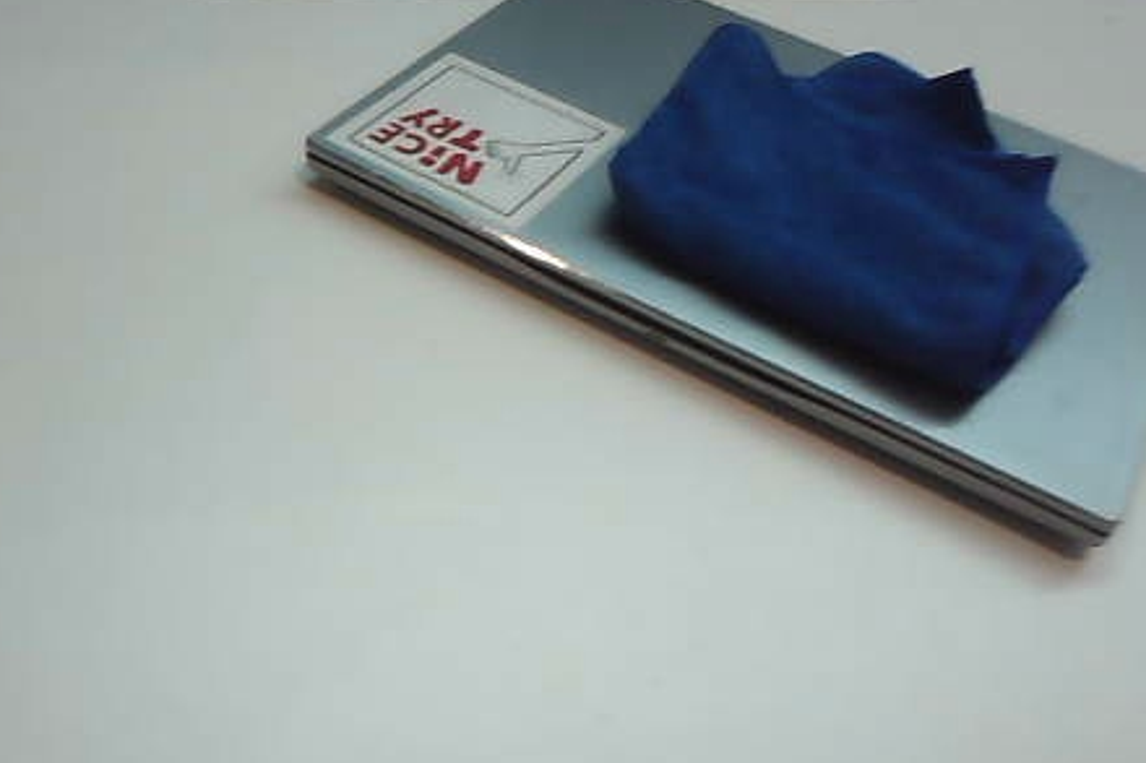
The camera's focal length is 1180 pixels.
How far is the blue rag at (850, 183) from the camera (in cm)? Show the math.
Physical size ≈ 16.6 cm
Edges: (663, 102), (1076, 282)
Apparent size = √((1076 − 663)² + (282 − 102)²) = 451 px
Distance from the camera = focal length × physical size ÷ apparent size = 1180 × 16.6 ÷ 451 = 43.4 cm
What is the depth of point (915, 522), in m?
0.39
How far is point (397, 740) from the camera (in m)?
0.32
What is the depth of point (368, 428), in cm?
39.5
